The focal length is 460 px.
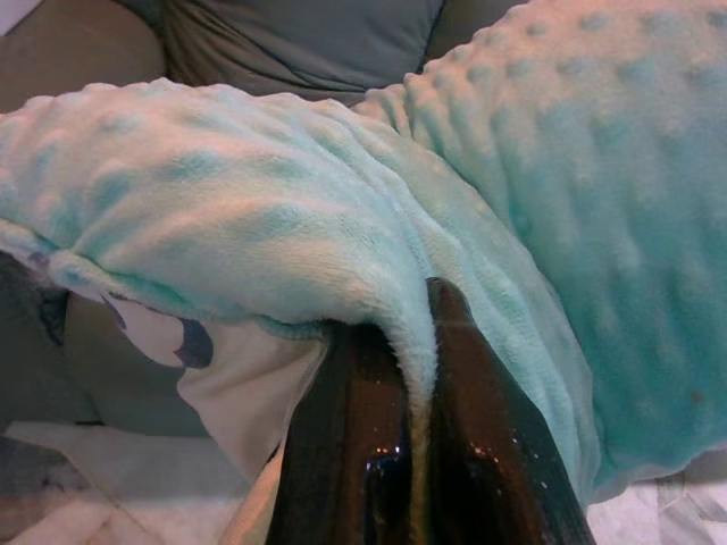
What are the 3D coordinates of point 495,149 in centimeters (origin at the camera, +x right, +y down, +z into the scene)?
(3.8, -3.6, 13.4)

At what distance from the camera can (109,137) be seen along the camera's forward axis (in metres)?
0.104

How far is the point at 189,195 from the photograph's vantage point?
0.284ft

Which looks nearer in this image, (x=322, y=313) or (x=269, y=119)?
(x=322, y=313)

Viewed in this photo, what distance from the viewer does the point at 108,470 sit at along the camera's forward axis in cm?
82.3

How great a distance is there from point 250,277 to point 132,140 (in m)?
0.048

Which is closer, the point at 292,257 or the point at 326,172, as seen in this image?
the point at 292,257

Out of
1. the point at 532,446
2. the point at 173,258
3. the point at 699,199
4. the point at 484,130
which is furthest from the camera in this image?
the point at 484,130

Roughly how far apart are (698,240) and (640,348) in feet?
0.103

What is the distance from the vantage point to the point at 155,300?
0.094m

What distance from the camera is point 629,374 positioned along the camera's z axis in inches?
4.97

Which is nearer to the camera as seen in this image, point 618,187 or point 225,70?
point 618,187

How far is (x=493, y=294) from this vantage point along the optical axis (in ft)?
0.370

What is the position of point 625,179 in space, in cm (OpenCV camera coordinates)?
(6.6, -2.4, 11.6)

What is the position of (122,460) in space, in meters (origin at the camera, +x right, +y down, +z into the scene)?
(-0.447, 0.343, 0.840)

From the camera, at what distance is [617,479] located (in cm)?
13.5

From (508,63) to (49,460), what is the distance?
0.981 m

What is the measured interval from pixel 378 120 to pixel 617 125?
0.221ft

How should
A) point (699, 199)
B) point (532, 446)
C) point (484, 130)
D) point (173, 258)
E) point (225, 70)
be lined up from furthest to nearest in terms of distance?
point (225, 70) → point (484, 130) → point (699, 199) → point (173, 258) → point (532, 446)

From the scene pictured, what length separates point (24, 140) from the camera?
0.121 metres

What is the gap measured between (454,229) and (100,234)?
8.3cm

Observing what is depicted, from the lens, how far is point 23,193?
114 millimetres
